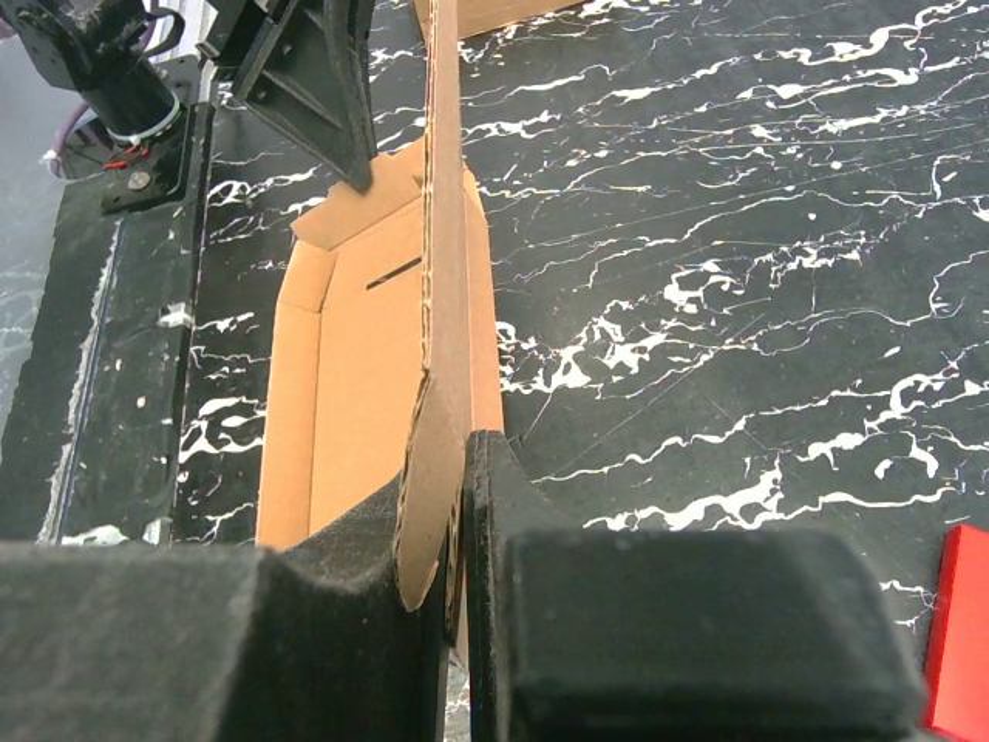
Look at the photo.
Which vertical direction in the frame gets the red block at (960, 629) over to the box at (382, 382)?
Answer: up
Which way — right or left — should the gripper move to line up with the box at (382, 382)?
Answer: left
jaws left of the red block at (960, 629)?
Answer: yes
